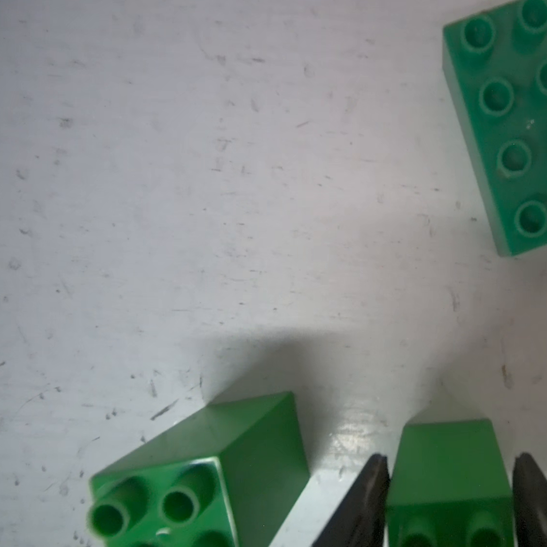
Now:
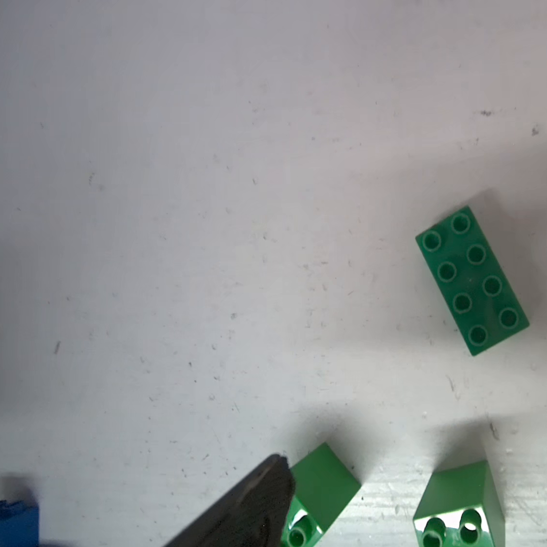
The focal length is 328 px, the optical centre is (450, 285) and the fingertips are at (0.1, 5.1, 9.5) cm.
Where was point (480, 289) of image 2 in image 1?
out of view
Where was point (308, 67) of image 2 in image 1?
out of view
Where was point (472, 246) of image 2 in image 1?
out of view
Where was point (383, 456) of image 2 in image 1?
[329, 395]
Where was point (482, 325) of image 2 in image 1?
[541, 204]
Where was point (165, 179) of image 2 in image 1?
out of view
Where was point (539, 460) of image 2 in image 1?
out of view
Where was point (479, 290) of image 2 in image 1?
[546, 143]
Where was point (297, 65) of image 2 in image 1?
out of view
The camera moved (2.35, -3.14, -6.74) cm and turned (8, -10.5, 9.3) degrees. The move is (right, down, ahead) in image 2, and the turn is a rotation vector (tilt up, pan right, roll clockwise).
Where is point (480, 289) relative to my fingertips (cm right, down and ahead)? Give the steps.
Same point in image 1: out of view, so can't triangulate
Depth by eye ≈ 16.0 cm
Right of the camera = (x - centre x) × depth / focal length = (480 - 450) × 16.0 / 328 = 1.5 cm
Down from the camera = (y - centre y) × depth / focal length = (289 - 285) × 16.0 / 328 = 0.2 cm
From the fingertips = (right, down, depth) - fingertips = (1.5, 0.2, 16.0) - (0.1, 5.1, 9.5) = (1.4, -4.9, 6.5) cm
Between the fingers? no
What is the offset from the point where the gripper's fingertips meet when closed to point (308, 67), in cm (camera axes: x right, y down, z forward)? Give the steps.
Same point in image 1: out of view, so can't triangulate
Depth by eye ≈ 20.3 cm
Right of the camera ≈ -8.8 cm
Down from the camera ≈ -12.6 cm
From the fingertips = (right, down, depth) - fingertips = (-8.8, -12.6, 20.3) - (0.1, 5.1, 9.5) = (-8.9, -17.7, 10.8) cm
Between the fingers? no
